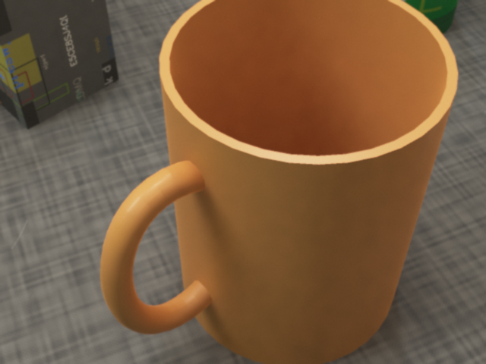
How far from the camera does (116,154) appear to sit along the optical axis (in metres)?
0.343

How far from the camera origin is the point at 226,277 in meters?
0.235

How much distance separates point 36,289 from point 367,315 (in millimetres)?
136

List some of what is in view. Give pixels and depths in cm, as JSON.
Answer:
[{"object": "mug", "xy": [279, 215], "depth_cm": 19.9}]

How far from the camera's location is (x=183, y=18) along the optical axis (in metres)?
0.225

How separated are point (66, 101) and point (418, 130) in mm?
222

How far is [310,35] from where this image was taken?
0.841ft

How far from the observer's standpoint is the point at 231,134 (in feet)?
0.932

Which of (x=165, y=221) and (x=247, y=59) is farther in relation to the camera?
(x=165, y=221)

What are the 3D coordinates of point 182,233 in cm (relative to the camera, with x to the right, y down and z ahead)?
(-2.2, 1.8, 24.8)

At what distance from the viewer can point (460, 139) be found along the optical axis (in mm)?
350

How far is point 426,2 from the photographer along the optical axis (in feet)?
1.254

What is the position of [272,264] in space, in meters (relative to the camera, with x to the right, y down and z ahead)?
(0.009, 0.026, 0.218)

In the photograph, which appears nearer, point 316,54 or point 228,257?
point 228,257

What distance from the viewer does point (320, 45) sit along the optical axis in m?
0.259

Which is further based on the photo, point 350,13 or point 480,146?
point 480,146

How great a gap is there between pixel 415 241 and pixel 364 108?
0.238ft

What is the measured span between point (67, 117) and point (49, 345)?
0.434 feet
